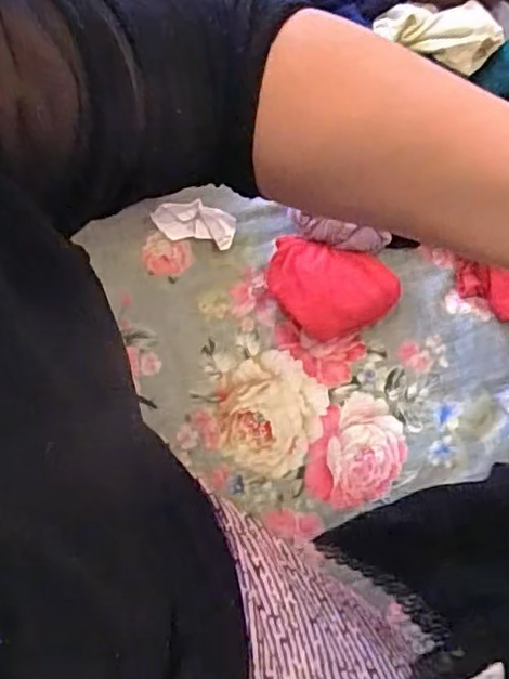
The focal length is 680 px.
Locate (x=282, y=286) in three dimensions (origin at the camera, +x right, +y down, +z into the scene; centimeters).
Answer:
(2.3, -4.4, 57.7)

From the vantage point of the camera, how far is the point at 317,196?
32.1 cm

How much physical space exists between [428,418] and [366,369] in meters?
0.065

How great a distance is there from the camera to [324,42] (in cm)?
29.8

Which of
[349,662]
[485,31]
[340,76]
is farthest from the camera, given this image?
[485,31]

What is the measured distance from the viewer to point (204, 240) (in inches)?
24.99

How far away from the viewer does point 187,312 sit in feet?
2.007

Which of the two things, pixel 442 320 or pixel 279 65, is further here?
pixel 442 320

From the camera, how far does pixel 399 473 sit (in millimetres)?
551

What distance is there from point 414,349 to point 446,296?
0.193ft

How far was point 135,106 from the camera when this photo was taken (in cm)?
28.1

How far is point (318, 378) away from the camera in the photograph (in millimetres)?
579

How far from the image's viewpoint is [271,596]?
0.447m

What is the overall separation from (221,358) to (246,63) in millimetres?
329

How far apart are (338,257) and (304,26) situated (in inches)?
11.93

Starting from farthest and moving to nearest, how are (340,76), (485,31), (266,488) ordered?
(485,31) > (266,488) > (340,76)

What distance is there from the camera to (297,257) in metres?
0.582

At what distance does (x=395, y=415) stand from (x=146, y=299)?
244 millimetres

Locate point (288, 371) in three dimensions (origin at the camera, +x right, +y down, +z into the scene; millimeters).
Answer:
(29, 29, 584)

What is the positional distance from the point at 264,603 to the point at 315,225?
0.316m

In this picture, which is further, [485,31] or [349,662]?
[485,31]

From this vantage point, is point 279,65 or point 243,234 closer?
point 279,65

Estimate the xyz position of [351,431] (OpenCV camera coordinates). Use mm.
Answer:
(80, 77, 564)
